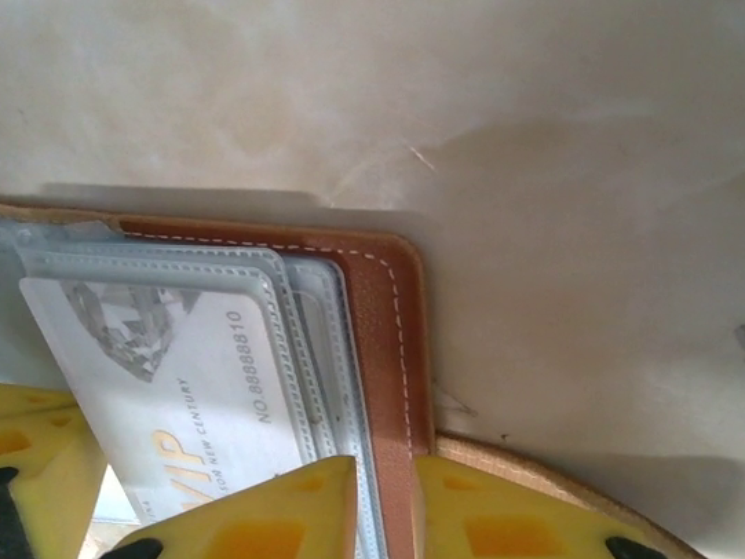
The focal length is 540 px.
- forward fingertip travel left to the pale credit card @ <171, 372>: 16 mm
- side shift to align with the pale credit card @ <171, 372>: Left 40 mm
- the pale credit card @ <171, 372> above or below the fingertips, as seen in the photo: Above
